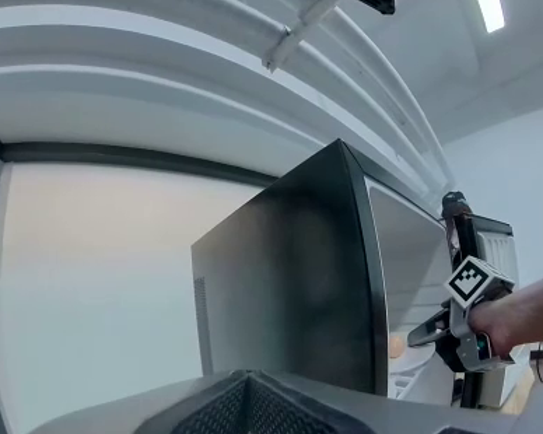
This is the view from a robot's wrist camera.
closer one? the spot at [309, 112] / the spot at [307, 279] spot at [307, 279]
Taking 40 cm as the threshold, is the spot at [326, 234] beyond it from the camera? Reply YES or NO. NO
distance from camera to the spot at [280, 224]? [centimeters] 19.3
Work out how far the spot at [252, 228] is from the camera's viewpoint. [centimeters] 22.8
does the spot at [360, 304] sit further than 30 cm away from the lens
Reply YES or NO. NO
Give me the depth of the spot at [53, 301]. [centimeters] 47.7
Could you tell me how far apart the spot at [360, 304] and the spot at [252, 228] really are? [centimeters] 13.7
